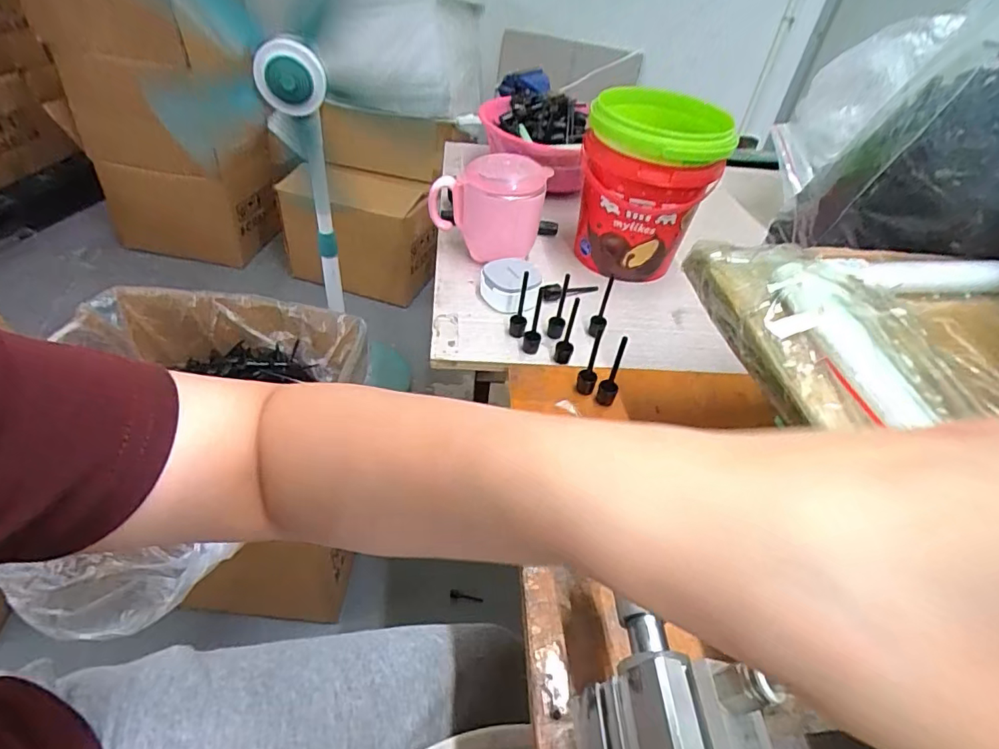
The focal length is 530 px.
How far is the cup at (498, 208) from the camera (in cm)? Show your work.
Edges: (427, 201), (544, 201)
Actual span ≈ 11.9 cm
Span in pixels = 544 - 427 = 117 px
Distance = focal length * actual span / span in pixels = 530 * 11.9 / 117 = 53.9 cm
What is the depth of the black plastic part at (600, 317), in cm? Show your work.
Edges: (614, 278), (588, 334)
Actual span ≈ 5.5 cm
Span in pixels = sqrt((614 - 588)^2 + (334 - 278)^2) = 62 px
Distance = focal length * actual span / span in pixels = 530 * 5.5 / 62 = 47.0 cm
